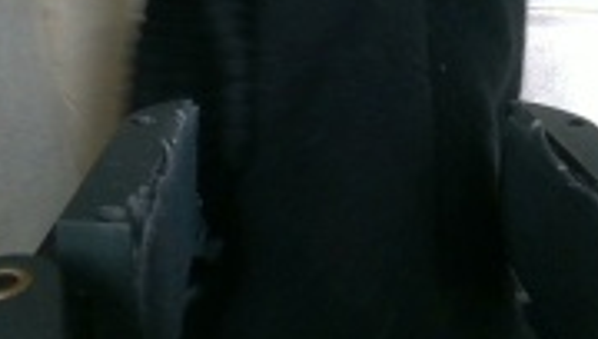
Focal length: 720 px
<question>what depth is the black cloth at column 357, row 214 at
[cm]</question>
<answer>It's 9.2 centimeters away.</answer>
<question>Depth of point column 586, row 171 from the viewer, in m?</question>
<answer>Around 0.081 meters.</answer>
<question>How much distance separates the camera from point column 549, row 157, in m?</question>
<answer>The camera is 0.086 meters from point column 549, row 157.</answer>
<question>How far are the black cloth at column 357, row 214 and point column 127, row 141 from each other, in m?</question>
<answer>Straight line: 0.030 meters.</answer>
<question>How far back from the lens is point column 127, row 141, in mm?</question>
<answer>I'd say 87 millimeters.</answer>
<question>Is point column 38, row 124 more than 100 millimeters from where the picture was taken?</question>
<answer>yes</answer>
